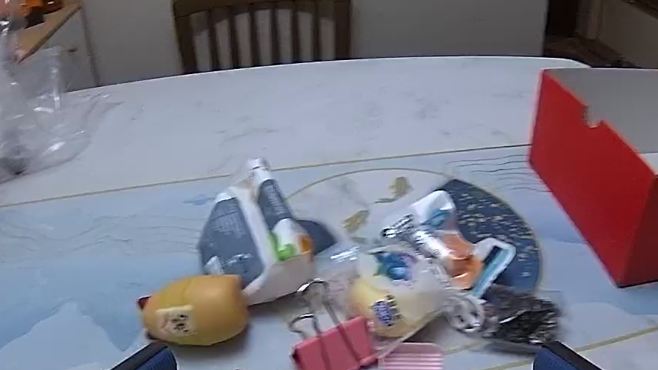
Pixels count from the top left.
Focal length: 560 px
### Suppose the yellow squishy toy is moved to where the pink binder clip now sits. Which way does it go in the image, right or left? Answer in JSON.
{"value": "right"}

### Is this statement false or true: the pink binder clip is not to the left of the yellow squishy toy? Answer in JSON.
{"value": "true"}

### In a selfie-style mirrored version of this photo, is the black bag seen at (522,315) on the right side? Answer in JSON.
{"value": "no"}

